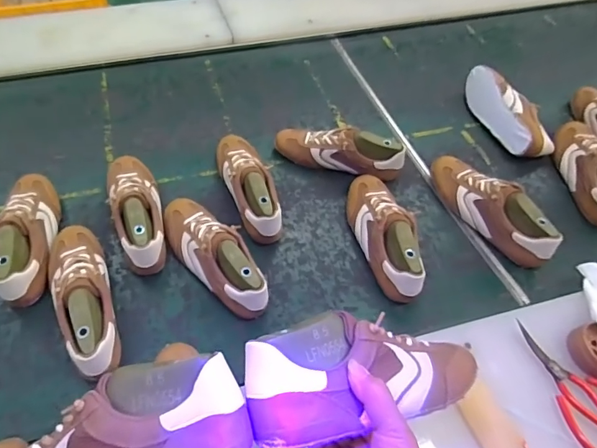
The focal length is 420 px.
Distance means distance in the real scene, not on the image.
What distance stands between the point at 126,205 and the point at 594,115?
1045 millimetres

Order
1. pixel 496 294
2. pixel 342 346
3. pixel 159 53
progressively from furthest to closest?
pixel 159 53, pixel 496 294, pixel 342 346

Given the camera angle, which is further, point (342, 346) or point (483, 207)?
point (483, 207)

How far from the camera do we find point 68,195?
0.785m

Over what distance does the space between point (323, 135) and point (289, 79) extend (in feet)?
0.954

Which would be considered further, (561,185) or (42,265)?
(561,185)

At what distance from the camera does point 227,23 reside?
3.667ft

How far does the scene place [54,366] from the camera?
23.79 inches

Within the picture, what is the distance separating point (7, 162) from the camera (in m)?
0.820

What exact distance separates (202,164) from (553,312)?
0.661 meters

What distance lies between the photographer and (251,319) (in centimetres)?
68.7

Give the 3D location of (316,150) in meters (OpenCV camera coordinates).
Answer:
(0.035, -0.154, 0.882)

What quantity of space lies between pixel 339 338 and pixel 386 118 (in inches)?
29.39

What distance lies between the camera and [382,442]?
0.349 meters

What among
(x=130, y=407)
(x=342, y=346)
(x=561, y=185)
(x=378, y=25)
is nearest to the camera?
(x=130, y=407)

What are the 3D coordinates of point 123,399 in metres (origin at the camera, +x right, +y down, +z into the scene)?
(-0.144, 0.143, 0.344)

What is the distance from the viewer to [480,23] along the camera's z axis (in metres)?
1.342

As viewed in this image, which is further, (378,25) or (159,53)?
(378,25)

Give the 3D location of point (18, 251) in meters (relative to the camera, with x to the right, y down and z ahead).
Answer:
(-0.443, 0.044, 0.629)

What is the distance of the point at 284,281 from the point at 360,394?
1.255ft

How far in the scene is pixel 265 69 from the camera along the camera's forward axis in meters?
1.081

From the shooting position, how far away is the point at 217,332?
673 mm

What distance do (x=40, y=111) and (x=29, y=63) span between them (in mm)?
177
